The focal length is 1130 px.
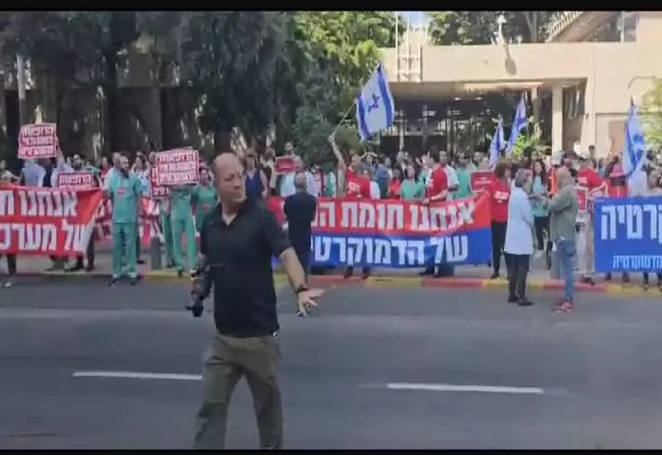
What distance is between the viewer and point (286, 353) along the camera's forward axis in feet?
33.1

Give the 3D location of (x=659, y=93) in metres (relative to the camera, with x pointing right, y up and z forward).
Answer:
(8.47, 3.47, 29.14)

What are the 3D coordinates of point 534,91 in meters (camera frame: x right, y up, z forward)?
(6.26, 4.20, 34.81)

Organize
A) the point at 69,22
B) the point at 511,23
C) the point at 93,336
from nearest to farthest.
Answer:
the point at 93,336 → the point at 69,22 → the point at 511,23

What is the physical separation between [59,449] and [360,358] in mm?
3577

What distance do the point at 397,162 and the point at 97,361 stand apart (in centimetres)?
1222

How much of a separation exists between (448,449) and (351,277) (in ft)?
26.6

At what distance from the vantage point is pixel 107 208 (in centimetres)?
1571

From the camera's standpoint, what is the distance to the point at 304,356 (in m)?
9.91

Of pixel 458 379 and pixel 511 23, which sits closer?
pixel 458 379

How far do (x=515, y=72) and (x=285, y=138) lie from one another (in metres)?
9.18

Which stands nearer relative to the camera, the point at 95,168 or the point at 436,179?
the point at 436,179

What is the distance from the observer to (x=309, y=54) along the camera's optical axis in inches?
1104

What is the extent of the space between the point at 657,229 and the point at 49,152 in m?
8.42

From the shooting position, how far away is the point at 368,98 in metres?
16.4

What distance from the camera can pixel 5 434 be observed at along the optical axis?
7.37m

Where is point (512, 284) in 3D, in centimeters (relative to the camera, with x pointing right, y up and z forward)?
(210, -65, 1304)

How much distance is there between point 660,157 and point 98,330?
13.0 metres

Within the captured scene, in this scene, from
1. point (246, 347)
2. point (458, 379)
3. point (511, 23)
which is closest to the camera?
point (246, 347)

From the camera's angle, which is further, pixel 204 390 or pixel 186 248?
pixel 186 248

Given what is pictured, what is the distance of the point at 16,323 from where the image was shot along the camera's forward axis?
12.0 meters

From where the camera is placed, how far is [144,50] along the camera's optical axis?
2617 cm

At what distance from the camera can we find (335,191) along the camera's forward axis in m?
16.5
